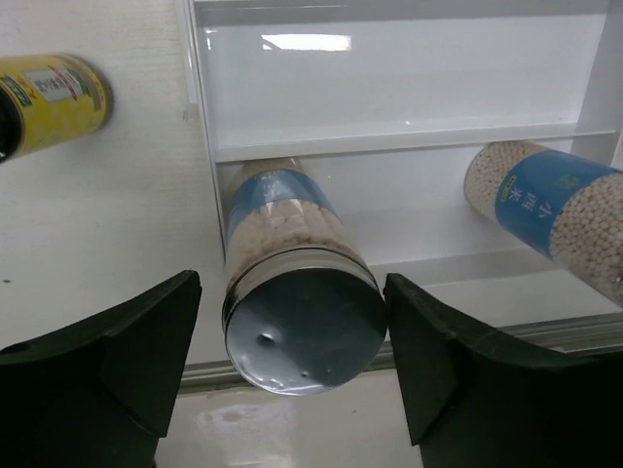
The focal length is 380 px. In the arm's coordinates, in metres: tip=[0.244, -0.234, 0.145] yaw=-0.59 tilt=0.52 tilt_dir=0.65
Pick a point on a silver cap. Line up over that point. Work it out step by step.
Silver cap: at (297, 322)
Where the gripper would land: (290, 280)
Offset right in the picture ~ -0.002 m
Offset up in the picture ~ -0.001 m
Picture right, in the arm's axes = (cos(yaw), sin(yaw)) = (cos(-0.59), sin(-0.59)) = (0.831, -0.556)
Picture up, in the arm's axes = (-sin(yaw), cos(yaw)) = (0.556, 0.831)
Move = offset right * picture right + offset up * picture up = -0.002 * (0.831, -0.556) + (-0.001) * (0.556, 0.831) = (-0.002, 0.000) m
Target = tip + move = (0.244, -0.234) + (-0.002, 0.000) = (0.242, -0.234) m
Length of the move = sqrt((-0.002)**2 + 0.000**2) = 0.002 m
Lined up before moving (within 0.02 m)? 0.002 < 0.02, so yes
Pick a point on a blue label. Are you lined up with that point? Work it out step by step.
Blue label: at (545, 210)
Where the gripper would land: (290, 280)
Offset right in the picture ~ 0.149 m
Offset up in the picture ~ 0.006 m
Picture right, in the arm's axes = (cos(yaw), sin(yaw)) = (cos(-0.59), sin(-0.59)) = (0.831, -0.556)
Picture up, in the arm's axes = (-sin(yaw), cos(yaw)) = (0.556, 0.831)
Move = offset right * picture right + offset up * picture up = 0.149 * (0.831, -0.556) + 0.006 * (0.556, 0.831) = (0.127, -0.078) m
Target = tip + move = (0.244, -0.234) + (0.127, -0.078) = (0.371, -0.312) m
Length of the move = sqrt(0.127**2 + (-0.078)**2) = 0.149 m
Lined up (within 0.02 m)? 0.149 >= 0.02, so no
